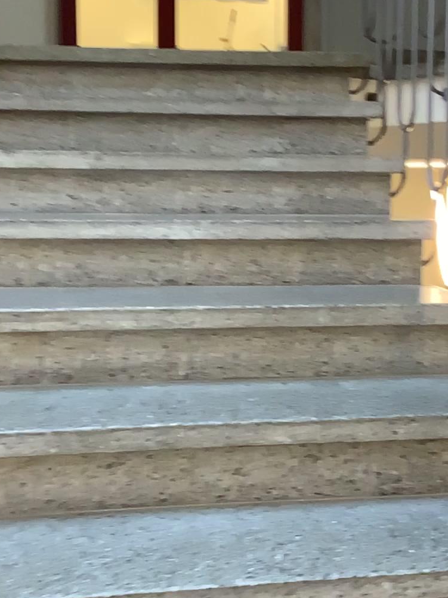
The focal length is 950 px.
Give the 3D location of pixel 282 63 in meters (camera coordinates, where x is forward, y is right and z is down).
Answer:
(3.17, 0.20, -0.79)

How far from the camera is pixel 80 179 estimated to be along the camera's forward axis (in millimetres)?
2535

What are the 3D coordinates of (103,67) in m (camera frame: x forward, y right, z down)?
(3.09, -0.39, -0.75)

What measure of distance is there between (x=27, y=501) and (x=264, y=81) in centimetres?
175

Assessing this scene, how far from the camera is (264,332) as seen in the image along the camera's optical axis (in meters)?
2.05

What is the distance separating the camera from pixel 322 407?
1901 mm

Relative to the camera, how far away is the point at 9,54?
320 cm

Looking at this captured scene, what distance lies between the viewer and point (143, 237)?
2.33 m

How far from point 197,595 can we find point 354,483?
1.52 ft

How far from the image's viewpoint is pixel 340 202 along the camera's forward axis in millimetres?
2533

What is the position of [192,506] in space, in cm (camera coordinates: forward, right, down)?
(176, -6, 37)

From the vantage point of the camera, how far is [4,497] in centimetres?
172

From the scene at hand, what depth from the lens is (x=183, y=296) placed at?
7.01 ft

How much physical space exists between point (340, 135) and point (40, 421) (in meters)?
1.40

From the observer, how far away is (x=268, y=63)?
3.17 meters
